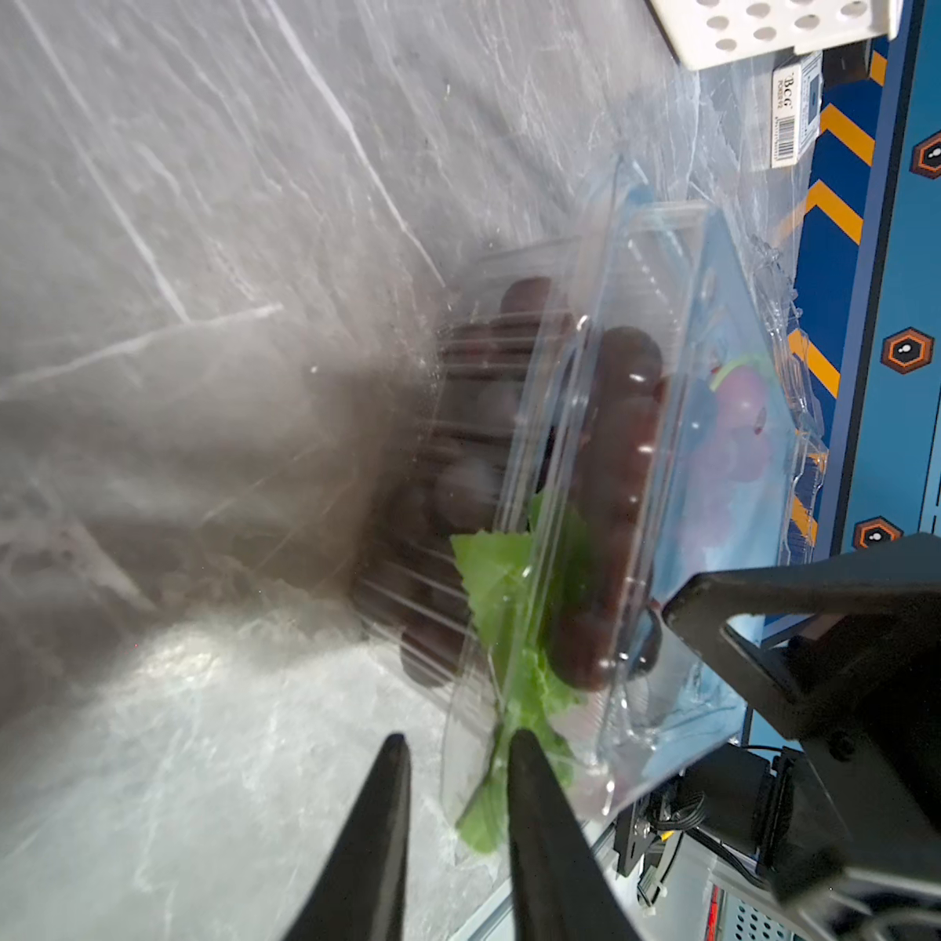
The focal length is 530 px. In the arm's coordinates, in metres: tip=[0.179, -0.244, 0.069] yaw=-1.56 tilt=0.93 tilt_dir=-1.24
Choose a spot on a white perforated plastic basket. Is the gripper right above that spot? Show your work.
White perforated plastic basket: at (716, 30)
Spot straight below the gripper: (292, 658)
Error right in the image ≈ 0.203 m
Error up in the image ≈ 0.189 m
Image right, in the arm's axes = (cos(yaw), sin(yaw)) = (cos(-1.56), sin(-1.56)) = (0.011, -1.000)
Image up, in the arm's axes = (-sin(yaw), cos(yaw)) = (1.000, 0.011)
Move = error right · image right + error up · image up = 0.203 · (0.011, -1.000) + 0.189 · (1.000, 0.011) = (0.191, -0.201) m
Target = tip + move = (0.179, -0.244) + (0.191, -0.201) = (0.370, -0.445) m
Distance to move = √(0.191² + (-0.201)²) = 0.277 m
Lined up (within 0.02 m)? 0.277 ≥ 0.02, so no
